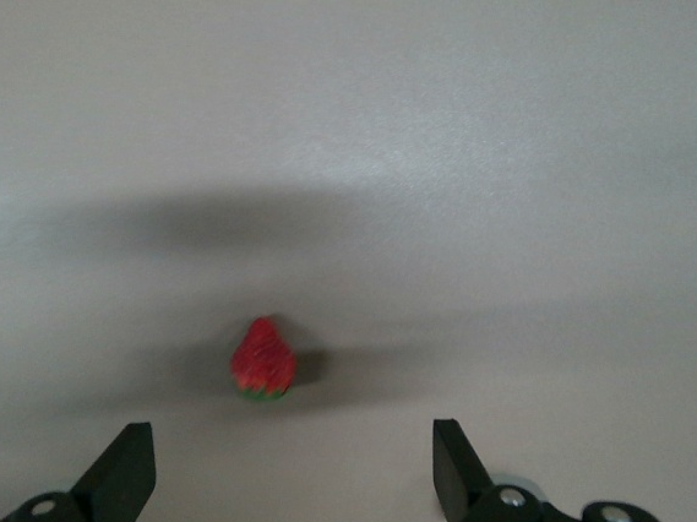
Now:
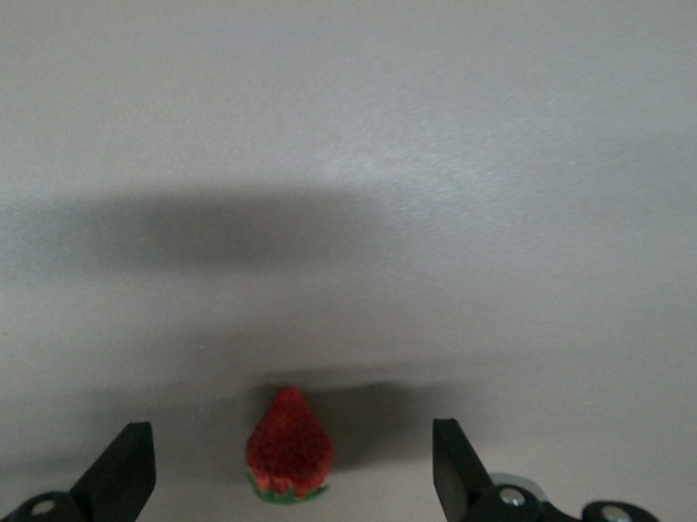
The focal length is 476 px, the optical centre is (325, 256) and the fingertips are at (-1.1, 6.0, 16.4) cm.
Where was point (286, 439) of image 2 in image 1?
[260, 352]
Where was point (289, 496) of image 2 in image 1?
[261, 393]
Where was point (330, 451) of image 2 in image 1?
[295, 360]
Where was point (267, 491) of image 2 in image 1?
[244, 389]
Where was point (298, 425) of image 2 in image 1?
[269, 343]
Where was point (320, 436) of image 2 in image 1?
[287, 350]
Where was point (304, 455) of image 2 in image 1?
[274, 363]
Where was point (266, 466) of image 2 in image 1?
[244, 372]
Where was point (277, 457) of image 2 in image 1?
[253, 365]
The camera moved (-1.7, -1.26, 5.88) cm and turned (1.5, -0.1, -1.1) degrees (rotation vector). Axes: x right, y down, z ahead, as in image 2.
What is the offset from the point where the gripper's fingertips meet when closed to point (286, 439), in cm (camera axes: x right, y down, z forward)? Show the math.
In image 1: (260, 352)
Lens distortion: small
With the camera's turn undone = (260, 352) rotated by (-1.5, 0.1, 1.1) degrees = (259, 364)
Parallax in y = 364 − 439 = -75 px
Pixels from centre = 364 − 256 = 108 px
Depth = (focal length × move down − pixels from centre × move ahead) ÷ parallax = (476 × (-1.26) − 108 × 5.88) ÷ (-75) = (-599.76 − 635.04) ÷ (-75) = -1234.8 ÷ (-75) = 16.5 cm
Right of the camera = (x − centre x) × depth ÷ focal length = (286 − 325) × 16.5 ÷ 476 = -1.4 cm
Down from the camera = (y − centre y) × depth ÷ focal length = (439 − 256) × 16.5 ÷ 476 = 6.3 cm
From the fingertips = (right, down, depth) − fingertips = (-1.4, 6.3, 16.5) − (-1.1, 6.0, 16.4) = (-0.3, 0.3, 0.1) cm
Between the fingers? yes
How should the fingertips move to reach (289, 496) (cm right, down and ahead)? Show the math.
In image 1: (261, 393)
Lens distortion: small
With the camera's turn undone = (261, 393) rotated by (-1.5, 0.1, 1.1) degrees = (259, 405)
Parallax in y = 405 − 496 = -91 px
Pixels from centre = 405 − 256 = 149 px
Depth = (focal length × move down − pixels from centre × move ahead) ÷ parallax = (476 × (-1.26) − 149 × 5.88) ÷ (-91) = (-599.76 − 876.12) ÷ (-91) = -1475.88 ÷ (-91) = 16.2 cm
Right of the camera = (x − centre x) × depth ÷ focal length = (289 − 325) × 16.2 ÷ 476 = -1.2 cm
Down from the camera = (y − centre y) × depth ÷ focal length = (496 − 256) × 16.2 ÷ 476 = 8.2 cm
From the fingertips = (right, down, depth) − fingertips = (-1.2, 8.2, 16.2) − (-1.1, 6.0, 16.4) = (-0.1, 2.2, -0.2) cm
Between the fingers? no
